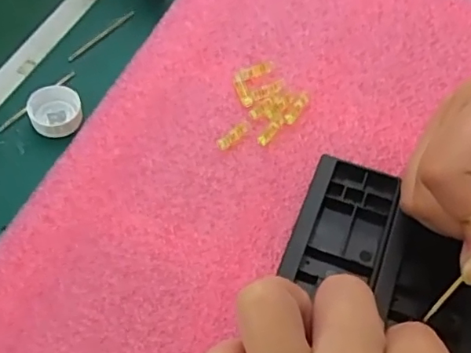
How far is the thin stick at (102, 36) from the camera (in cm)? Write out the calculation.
Endpoints: (67, 60), (134, 11)
Physical size ≈ 5.5 cm
Size in pixels = √((134 − 67)² + (60 − 11)²) = 83 px
Focal length ≈ 540 px
Depth = focal length × physical size / size in pixels = 540 × 5.5 / 83 = 35.8 cm
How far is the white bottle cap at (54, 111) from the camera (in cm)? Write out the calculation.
Endpoints: (26, 112), (83, 112)
Physical size ≈ 3.3 cm
Size in pixels = 83 − 26 = 57 px
Depth = focal length × physical size / size in pixels = 540 × 3.3 / 57 = 31.3 cm
